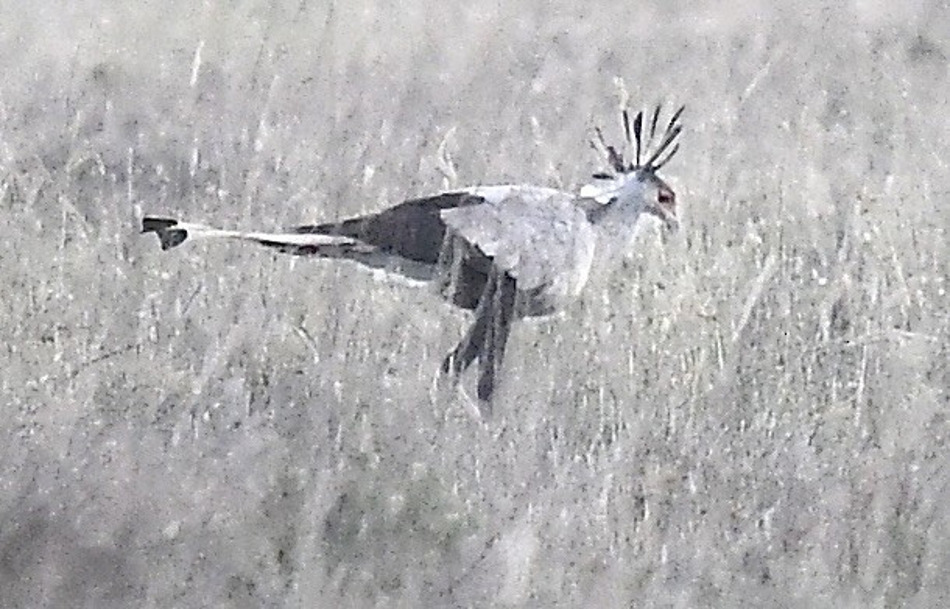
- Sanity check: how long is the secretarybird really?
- About 1.25 metres
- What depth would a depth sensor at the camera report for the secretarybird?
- About 4.44 metres
